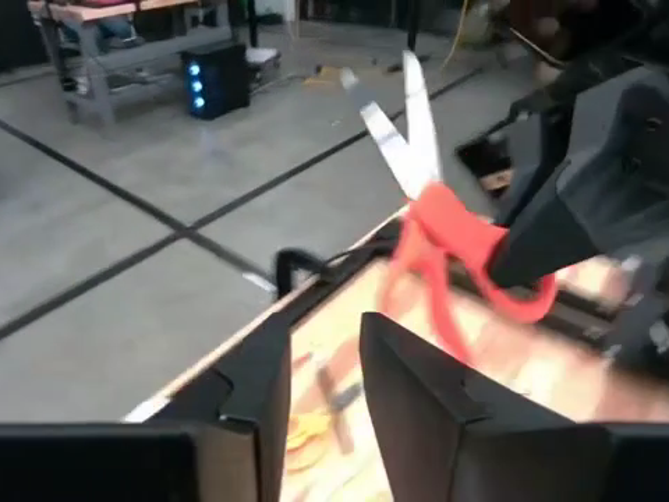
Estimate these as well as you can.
Based on this wrist cam shot, is the orange scissors left of where the TCP is now? Answer yes or no.
Answer:
No
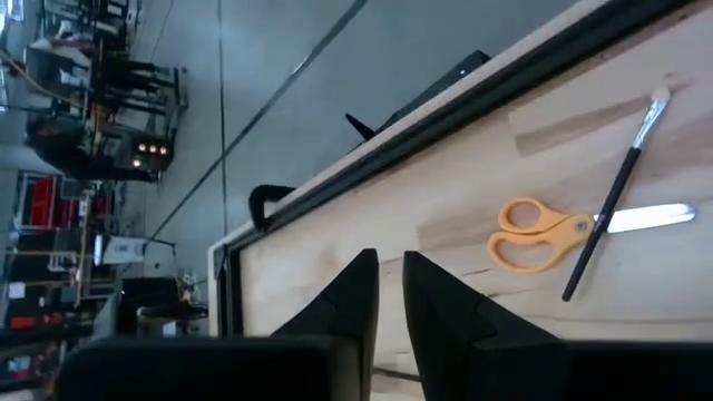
Based on this wrist cam shot, is the scissors left of where the TCP is now? Answer yes or no.
Answer:
No
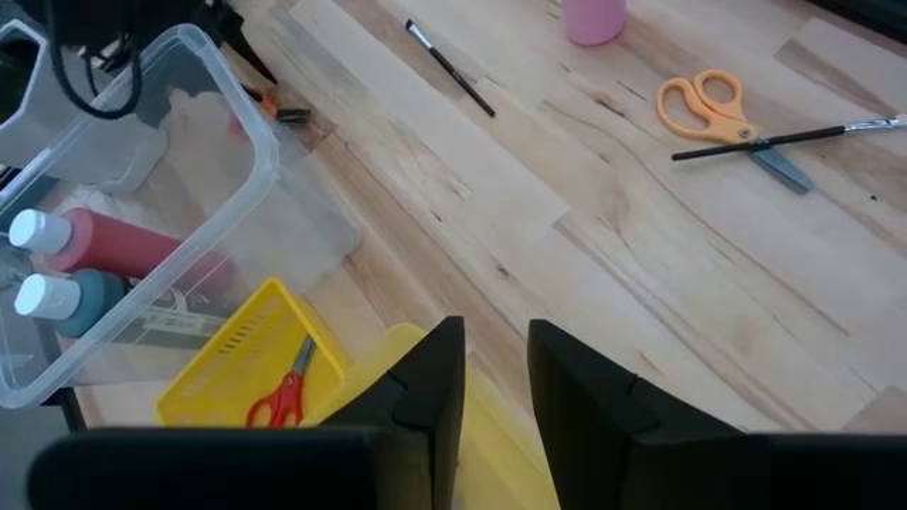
Based on this wrist cam shot, is the orange-handled scissors located at (729, 128) left of where the TCP is now? Answer yes or no.
Answer:
No
